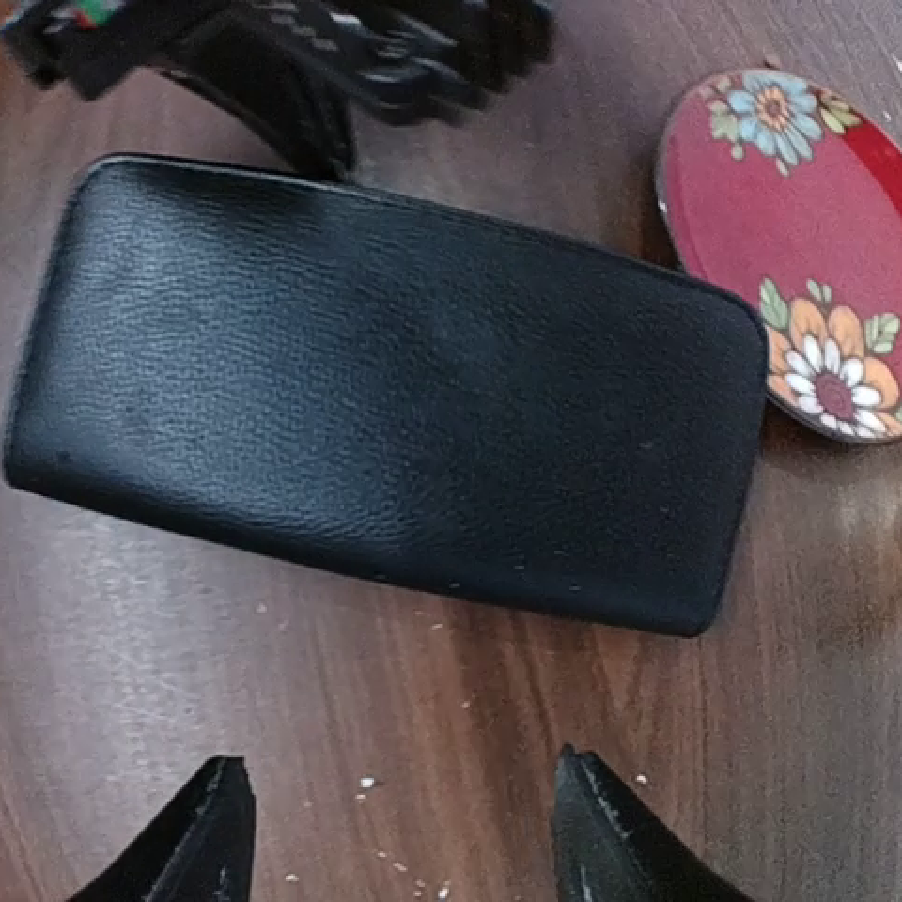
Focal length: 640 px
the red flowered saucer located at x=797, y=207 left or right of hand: right
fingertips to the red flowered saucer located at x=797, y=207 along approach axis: 16 cm
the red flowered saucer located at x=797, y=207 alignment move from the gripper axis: right: 16 cm; up: 9 cm
